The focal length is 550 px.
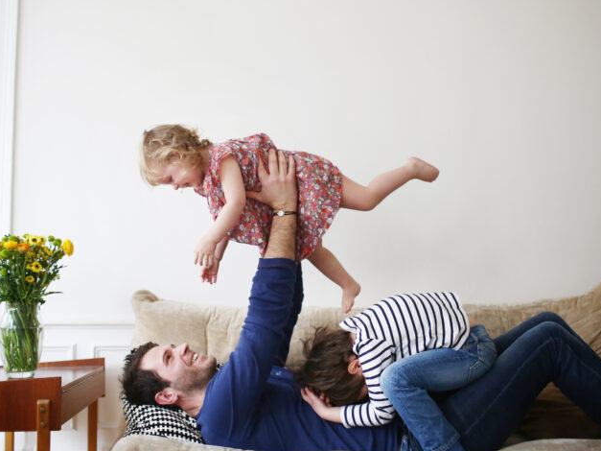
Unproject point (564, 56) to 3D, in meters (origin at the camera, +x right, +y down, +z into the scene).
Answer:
(1.26, -0.81, 2.59)

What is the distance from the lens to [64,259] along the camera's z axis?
2.41 metres

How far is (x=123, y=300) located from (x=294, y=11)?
1.53m

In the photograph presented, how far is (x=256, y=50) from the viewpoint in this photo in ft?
8.29

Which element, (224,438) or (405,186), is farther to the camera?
(405,186)

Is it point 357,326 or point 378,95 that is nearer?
point 357,326

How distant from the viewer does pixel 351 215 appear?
8.09ft

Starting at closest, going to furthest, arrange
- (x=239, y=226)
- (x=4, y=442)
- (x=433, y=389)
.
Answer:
(x=433, y=389) → (x=239, y=226) → (x=4, y=442)

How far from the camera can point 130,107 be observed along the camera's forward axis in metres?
2.48

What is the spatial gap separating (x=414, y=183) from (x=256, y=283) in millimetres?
1255

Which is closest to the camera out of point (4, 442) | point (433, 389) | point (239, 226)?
point (433, 389)

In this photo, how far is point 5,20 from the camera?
97.4 inches

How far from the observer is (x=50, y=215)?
7.96 ft

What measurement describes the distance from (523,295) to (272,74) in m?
1.53

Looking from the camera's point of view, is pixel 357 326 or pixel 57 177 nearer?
pixel 357 326

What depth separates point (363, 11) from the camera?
8.40ft

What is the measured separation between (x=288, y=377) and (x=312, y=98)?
1.34m

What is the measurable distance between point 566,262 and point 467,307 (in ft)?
2.24

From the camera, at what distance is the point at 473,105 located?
255 cm

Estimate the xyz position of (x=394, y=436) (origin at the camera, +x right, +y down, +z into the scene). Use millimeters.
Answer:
(260, 582, 1508)

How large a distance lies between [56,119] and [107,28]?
0.48 meters

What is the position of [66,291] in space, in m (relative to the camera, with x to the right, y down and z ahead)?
(-1.02, 0.29, 2.41)

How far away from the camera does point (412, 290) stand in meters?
2.46
